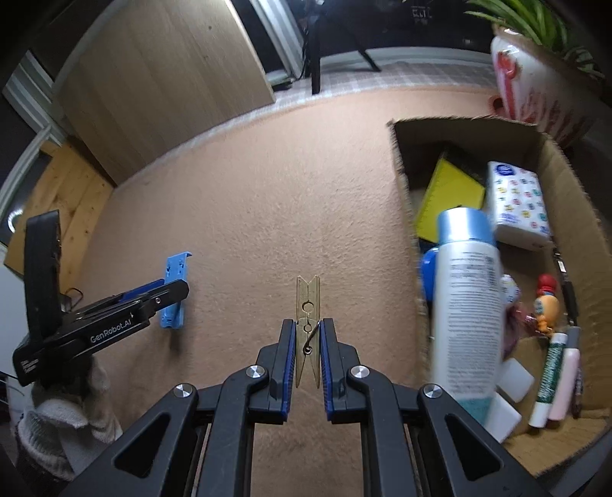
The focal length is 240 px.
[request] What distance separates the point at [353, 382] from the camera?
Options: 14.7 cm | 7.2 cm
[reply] 7.2 cm
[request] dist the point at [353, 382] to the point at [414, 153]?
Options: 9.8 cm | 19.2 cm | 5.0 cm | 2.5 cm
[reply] 19.2 cm
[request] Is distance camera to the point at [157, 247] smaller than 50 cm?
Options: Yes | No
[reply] Yes
